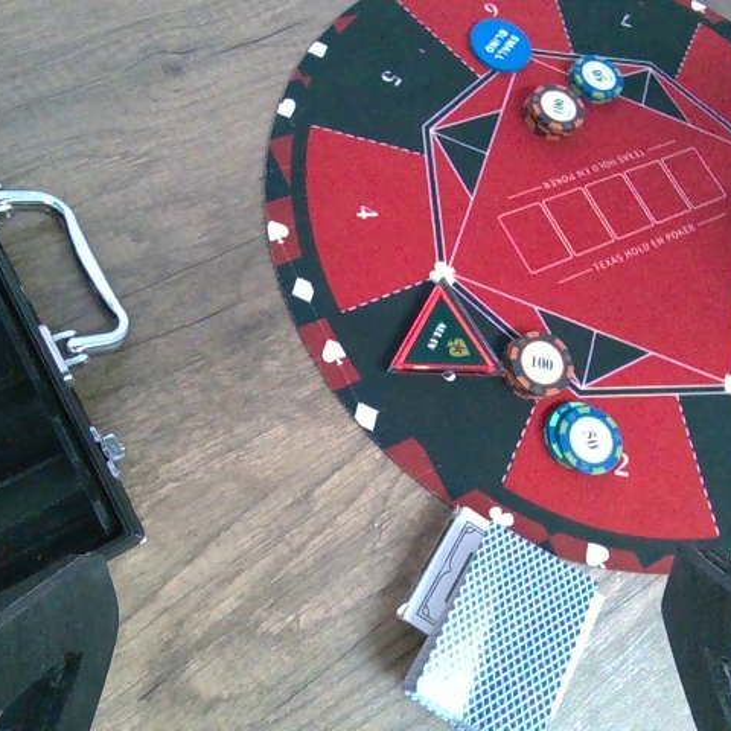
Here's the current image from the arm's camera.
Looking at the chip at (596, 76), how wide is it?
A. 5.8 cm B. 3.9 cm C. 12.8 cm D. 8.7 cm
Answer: B
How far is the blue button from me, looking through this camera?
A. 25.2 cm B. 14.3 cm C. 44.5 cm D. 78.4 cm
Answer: C
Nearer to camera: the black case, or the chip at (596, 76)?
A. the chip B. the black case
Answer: B
